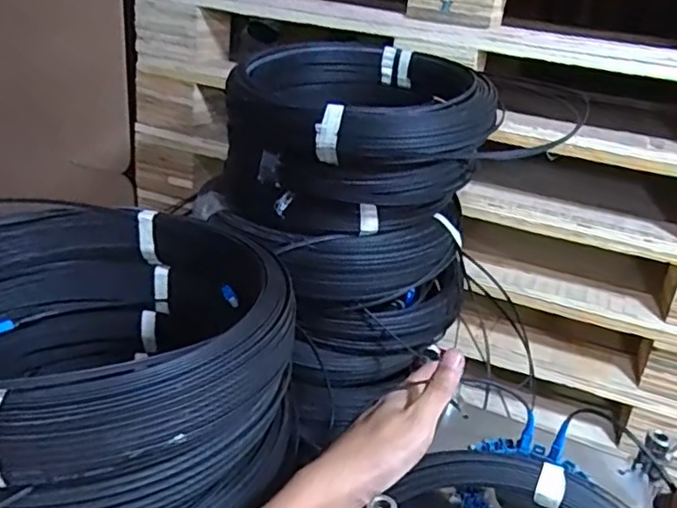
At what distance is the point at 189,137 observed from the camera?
1.038m

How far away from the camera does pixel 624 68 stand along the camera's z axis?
2.487 ft

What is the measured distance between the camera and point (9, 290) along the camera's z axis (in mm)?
553

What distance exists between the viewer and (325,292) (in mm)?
636

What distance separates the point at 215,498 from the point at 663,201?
94.3 cm

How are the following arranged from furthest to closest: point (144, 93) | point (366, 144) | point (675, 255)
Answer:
point (144, 93)
point (675, 255)
point (366, 144)

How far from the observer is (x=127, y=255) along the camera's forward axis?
61.4 centimetres

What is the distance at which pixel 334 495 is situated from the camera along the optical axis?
362 mm

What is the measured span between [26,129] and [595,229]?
94.4 centimetres

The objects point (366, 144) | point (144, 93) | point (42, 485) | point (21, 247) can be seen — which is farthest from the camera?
point (144, 93)

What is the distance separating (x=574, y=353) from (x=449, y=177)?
476 millimetres

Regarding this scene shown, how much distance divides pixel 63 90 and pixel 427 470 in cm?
95.5

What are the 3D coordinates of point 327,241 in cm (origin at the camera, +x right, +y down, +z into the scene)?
(-1.1, -1.4, 65.2)

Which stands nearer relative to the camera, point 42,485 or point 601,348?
point 42,485

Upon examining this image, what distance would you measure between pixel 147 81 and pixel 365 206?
0.596 m

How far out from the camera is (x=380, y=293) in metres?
0.664

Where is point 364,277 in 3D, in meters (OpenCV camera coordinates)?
(0.029, 0.025, 0.655)

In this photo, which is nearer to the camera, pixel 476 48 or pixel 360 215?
pixel 360 215

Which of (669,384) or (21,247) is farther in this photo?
(669,384)

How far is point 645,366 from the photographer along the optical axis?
0.891 metres

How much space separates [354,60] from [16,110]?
0.596 metres

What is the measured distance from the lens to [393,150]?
627mm

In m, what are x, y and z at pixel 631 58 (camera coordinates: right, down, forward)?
(0.372, -0.249, 0.752)
